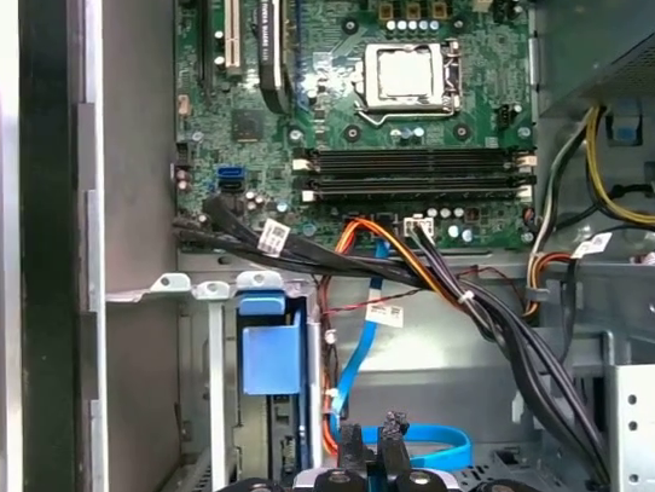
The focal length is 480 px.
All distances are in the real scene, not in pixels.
spatial distance pixel (82, 219) to pixel (583, 447) - 9 inches.
pixel (608, 11) z-depth - 10 inches.
pixel (225, 272) z-depth - 13 inches.
dist pixel (597, 175) to pixel (225, 272) - 10 inches.
pixel (270, 156) / pixel (522, 119) distance - 7 inches.
depth reading for pixel (583, 447) - 8 inches.
depth of pixel (270, 156) - 13 inches.
distance camera to pixel (597, 175) - 12 inches.
